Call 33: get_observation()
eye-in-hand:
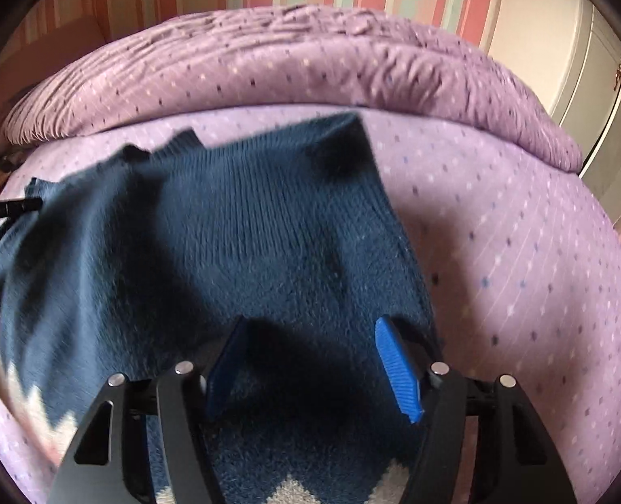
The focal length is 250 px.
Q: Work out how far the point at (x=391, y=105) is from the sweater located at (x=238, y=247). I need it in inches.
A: Looks like 14.1 inches.
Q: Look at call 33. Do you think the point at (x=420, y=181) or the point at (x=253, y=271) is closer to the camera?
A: The point at (x=253, y=271).
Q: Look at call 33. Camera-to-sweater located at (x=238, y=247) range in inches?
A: The sweater located at (x=238, y=247) sits about 5.2 inches away.
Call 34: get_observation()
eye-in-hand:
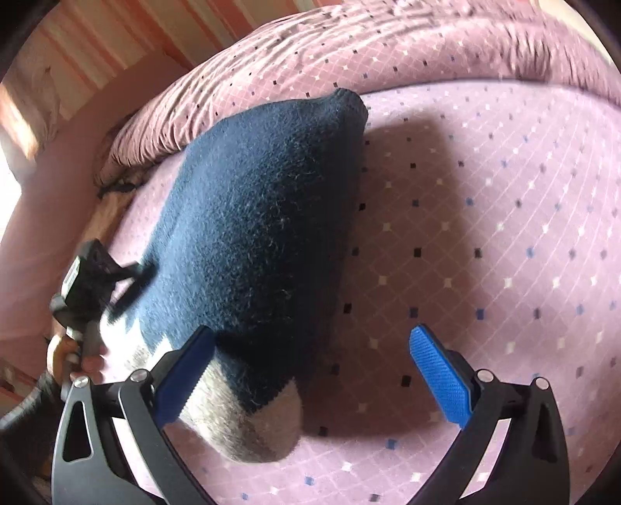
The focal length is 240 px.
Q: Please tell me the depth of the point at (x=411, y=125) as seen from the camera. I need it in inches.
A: Close to 9.9 inches.
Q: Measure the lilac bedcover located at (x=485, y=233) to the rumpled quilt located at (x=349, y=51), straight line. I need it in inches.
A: I'd say 14.0 inches.
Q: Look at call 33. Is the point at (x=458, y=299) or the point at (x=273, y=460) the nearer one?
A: The point at (x=273, y=460) is in front.
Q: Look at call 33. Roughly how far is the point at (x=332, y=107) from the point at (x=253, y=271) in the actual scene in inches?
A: ~12.3 inches
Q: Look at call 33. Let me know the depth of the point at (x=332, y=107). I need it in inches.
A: About 13.1 inches.
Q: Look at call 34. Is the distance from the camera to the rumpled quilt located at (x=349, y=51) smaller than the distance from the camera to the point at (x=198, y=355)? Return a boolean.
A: false
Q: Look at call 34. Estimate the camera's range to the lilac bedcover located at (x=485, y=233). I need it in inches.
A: The camera is 6.2 inches from the lilac bedcover located at (x=485, y=233).
